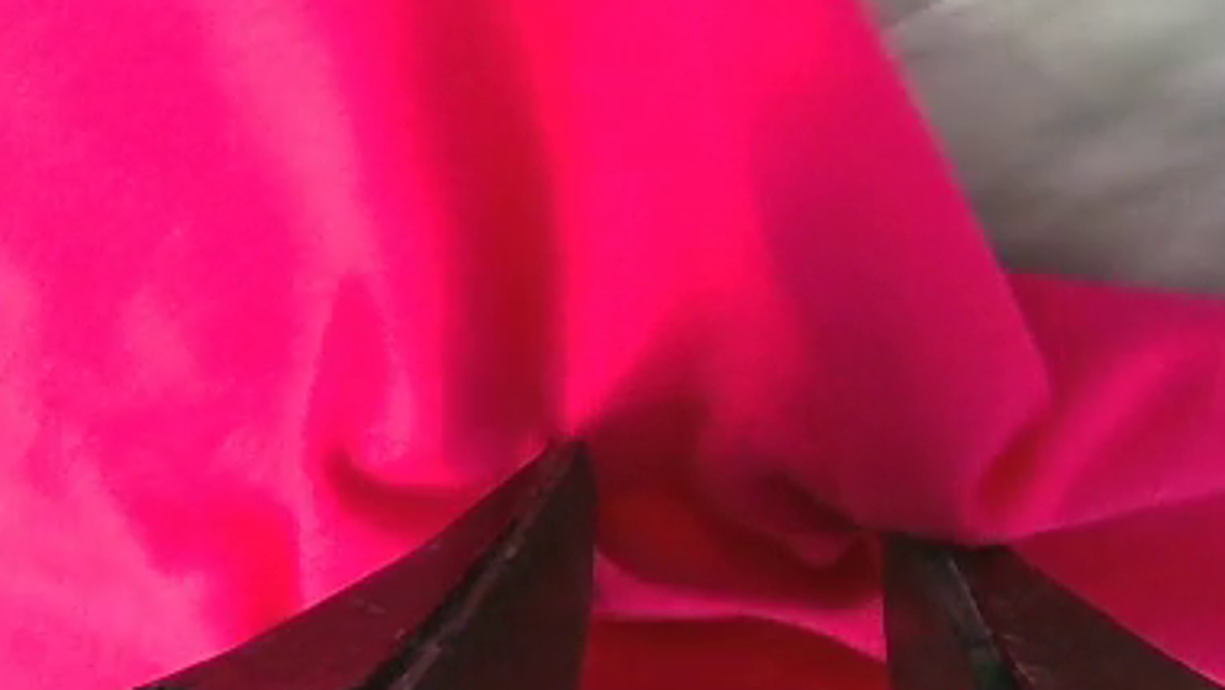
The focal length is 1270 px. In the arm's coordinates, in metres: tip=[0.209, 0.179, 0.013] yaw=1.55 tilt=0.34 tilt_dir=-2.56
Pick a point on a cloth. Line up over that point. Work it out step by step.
Cloth: pixel (311, 75)
Going straight down, the gripper lands at: (732, 475)
Offset right in the picture ≈ -0.044 m
Offset up in the picture ≈ 0.047 m
Picture right, in the arm's axes = (cos(yaw), sin(yaw)) = (cos(1.55), sin(1.55)) = (0.021, 1.000)
Picture up, in the arm's axes = (-sin(yaw), cos(yaw)) = (-1.000, 0.021)
Move = offset right × picture right + offset up × picture up = -0.044 × (0.021, 1.000) + 0.047 × (-1.000, 0.021) = (-0.048, -0.043) m
Target = tip + move = (0.209, 0.179) + (-0.048, -0.043) = (0.161, 0.136) m
Distance to move = √((-0.048)² + (-0.043)²) = 0.064 m
Lined up before moving (within 0.02 m)? 0.064 ≥ 0.02, so no
